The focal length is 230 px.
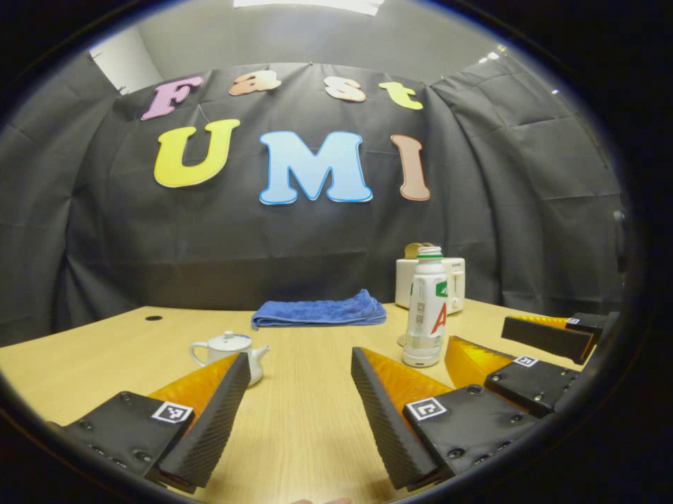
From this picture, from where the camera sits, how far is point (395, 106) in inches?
32.89

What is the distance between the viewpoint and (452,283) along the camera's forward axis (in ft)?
1.76

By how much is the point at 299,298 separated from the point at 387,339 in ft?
1.17

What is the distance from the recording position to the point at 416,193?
81.5 centimetres

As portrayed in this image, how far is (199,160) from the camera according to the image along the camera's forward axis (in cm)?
65.6

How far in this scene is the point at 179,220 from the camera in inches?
24.78

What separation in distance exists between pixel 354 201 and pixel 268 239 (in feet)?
1.07

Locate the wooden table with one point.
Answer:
(301, 434)

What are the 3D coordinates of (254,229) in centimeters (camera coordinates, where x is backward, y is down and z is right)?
(-68.6, -8.3, -26.4)

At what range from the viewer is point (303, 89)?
0.76m

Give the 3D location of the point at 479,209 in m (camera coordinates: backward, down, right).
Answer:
(-0.856, -0.217, 0.668)

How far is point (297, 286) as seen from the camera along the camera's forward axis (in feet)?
2.34

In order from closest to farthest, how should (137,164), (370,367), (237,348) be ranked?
(370,367) → (237,348) → (137,164)

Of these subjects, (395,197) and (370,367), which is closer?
(370,367)

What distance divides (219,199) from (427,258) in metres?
0.67

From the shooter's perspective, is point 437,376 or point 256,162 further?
point 256,162

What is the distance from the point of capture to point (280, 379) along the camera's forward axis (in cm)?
28.3

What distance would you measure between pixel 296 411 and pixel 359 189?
29.10 inches
